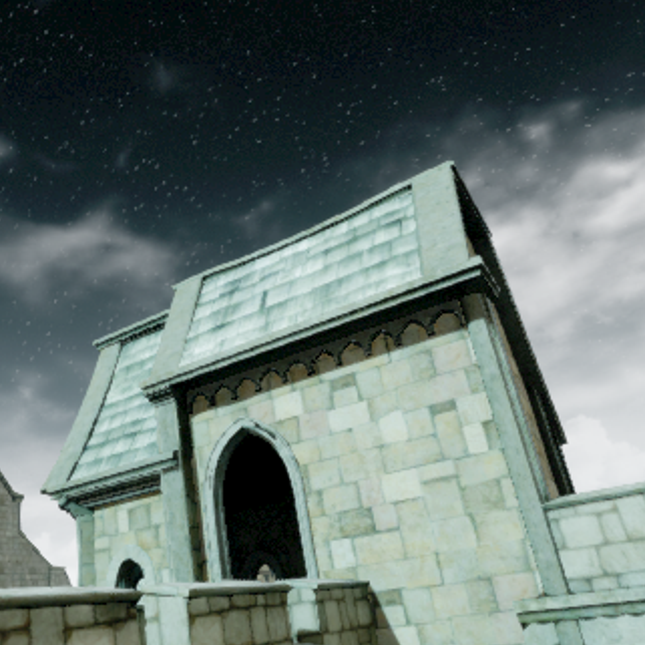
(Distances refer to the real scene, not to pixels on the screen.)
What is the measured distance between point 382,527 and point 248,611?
3.97m

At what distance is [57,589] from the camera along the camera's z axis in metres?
5.08

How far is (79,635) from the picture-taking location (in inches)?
189

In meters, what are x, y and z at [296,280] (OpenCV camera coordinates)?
(-0.61, -0.79, 13.00)

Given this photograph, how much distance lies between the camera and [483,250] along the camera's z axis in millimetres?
15611

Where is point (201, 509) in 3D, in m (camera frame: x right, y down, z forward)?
(-2.40, 3.69, 12.15)

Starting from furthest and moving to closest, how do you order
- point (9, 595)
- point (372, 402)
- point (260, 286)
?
1. point (260, 286)
2. point (372, 402)
3. point (9, 595)

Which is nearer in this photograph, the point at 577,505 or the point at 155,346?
the point at 577,505

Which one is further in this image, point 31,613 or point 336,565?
point 336,565

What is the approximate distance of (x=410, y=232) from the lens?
12.3 meters

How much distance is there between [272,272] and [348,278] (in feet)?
7.15

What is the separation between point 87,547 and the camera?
12900 mm

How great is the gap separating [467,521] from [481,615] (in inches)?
52.8

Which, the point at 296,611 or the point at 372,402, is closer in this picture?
the point at 296,611

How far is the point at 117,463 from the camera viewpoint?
13.0 metres

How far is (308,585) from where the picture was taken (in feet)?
29.0

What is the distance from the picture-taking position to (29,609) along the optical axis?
4456 mm

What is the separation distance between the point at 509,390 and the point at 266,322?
4.45 metres

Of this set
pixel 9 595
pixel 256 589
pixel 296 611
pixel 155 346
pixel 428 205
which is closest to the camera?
pixel 9 595

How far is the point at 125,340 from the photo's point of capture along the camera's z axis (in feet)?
55.2

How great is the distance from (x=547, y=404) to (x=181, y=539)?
8.95 meters

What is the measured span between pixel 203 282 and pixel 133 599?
1010cm

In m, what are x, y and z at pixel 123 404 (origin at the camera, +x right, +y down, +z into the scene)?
(-4.83, 2.02, 14.81)
